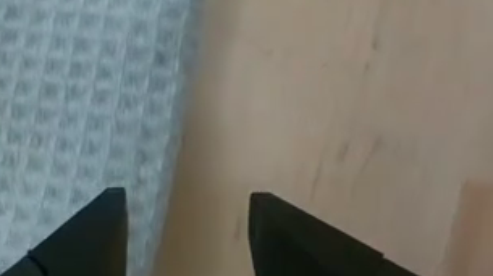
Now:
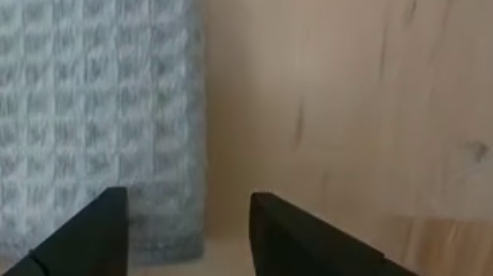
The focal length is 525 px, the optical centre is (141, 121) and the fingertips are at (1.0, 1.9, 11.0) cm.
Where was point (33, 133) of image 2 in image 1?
[26, 187]
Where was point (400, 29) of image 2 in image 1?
[332, 165]
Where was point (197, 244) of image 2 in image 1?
out of view
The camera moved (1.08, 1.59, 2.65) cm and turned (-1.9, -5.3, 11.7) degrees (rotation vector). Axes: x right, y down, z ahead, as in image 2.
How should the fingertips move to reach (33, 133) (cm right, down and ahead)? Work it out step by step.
Match in image 1: (26, 187)
Lens distortion: small
With the camera's turn undone = (26, 187) rotated by (1.9, 5.3, -11.7) degrees = (90, 185)
Disparity in x = 90 − 33 = 57 px
Pixels from centre = 90 − 141 = -51 px
Depth = (focal length × move right − pixels from centre × move ahead) / disparity = (525 × 1.08 − (-51) × 2.65) / 57 = (567 − (-135.15)) / 57 = 702.15 / 57 = 12.3 cm
Right of the camera = (x − centre x) × depth / focal length = (33 − 141) × 12.3 / 525 = -2.5 cm
Down from the camera = (y − centre y) × depth / focal length = (133 − 121) × 12.3 / 525 = 0.3 cm
From the fingertips = (right, down, depth) − fingertips = (-2.5, 0.3, 12.3) − (1.0, 1.9, 11.0) = (-3.5, -1.6, 1.3) cm
Between the fingers? no
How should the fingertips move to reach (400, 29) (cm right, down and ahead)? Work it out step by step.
Match in image 1: (332, 165)
Lens distortion: small
With the camera's turn undone = (332, 165) rotated by (1.9, 5.3, -11.7) degrees = (392, 103)
Disparity in y = 103 − 29 = 74 px
Pixels from centre = 103 − 121 = -18 px
Depth = (focal length × move down − pixels from centre × move ahead) / disparity = (525 × 1.59 − (-18) × 2.65) / 74 = (834.75 − (-47.7)) / 74 = 882.45 / 74 = 11.9 cm
Right of the camera = (x − centre x) × depth / focal length = (400 − 141) × 11.9 / 525 = 5.9 cm
Down from the camera = (y − centre y) × depth / focal length = (29 − 121) × 11.9 / 525 = -2.1 cm
From the fingertips = (right, down, depth) − fingertips = (5.9, -2.1, 11.9) − (1.0, 1.9, 11.0) = (4.9, -4.0, 0.9) cm
Between the fingers? no
